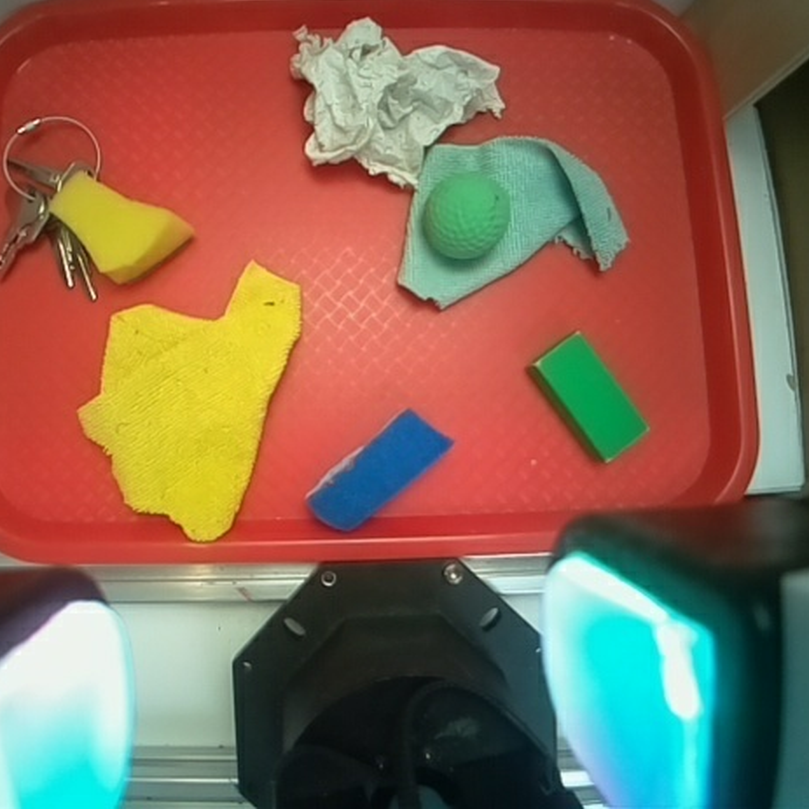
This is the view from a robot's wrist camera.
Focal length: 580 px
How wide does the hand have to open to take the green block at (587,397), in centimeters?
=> 3.2 centimeters.
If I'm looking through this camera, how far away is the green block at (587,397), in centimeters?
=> 28.1 centimeters.
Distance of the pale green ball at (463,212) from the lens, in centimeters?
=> 25.9 centimeters.
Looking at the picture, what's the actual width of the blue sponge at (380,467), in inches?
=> 1.1 inches.
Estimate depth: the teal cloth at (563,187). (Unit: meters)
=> 0.285 meters.
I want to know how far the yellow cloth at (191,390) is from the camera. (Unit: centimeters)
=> 28.4 centimeters.
